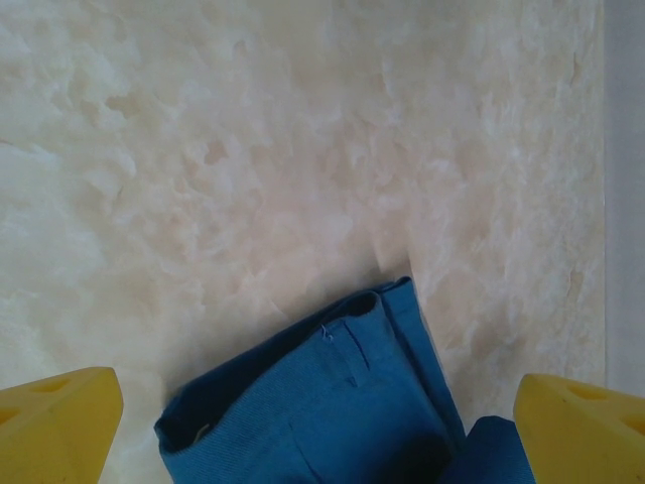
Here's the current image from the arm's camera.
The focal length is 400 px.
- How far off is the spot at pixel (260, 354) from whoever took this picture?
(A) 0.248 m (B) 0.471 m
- (A) 0.248 m
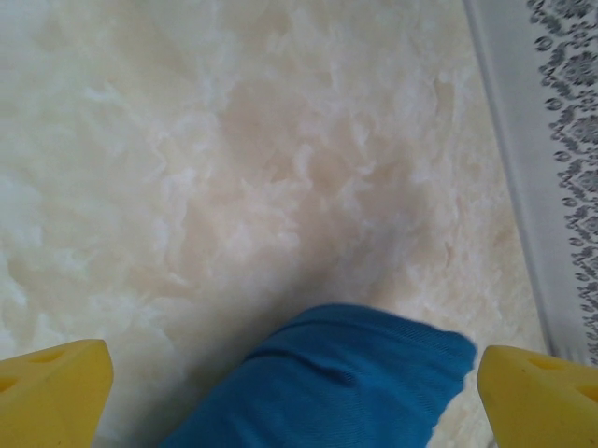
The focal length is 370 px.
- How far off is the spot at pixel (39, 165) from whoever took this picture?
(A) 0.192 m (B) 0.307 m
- (A) 0.192 m
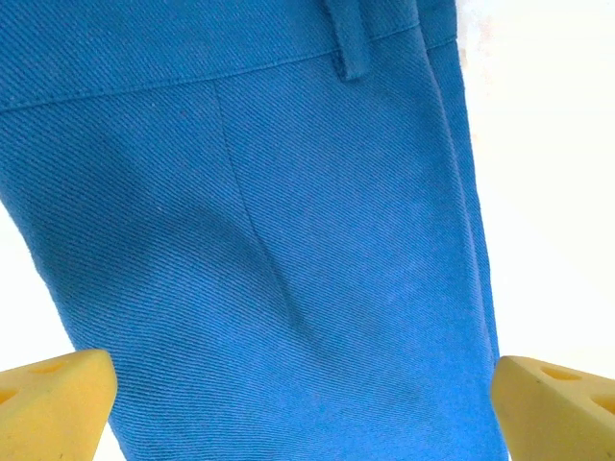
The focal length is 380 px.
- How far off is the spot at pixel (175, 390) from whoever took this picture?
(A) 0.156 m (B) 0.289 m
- (A) 0.156 m
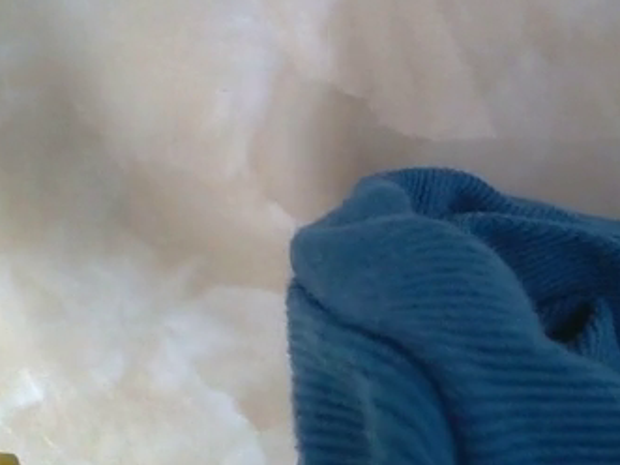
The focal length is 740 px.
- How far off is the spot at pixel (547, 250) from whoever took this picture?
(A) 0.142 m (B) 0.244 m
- (A) 0.142 m
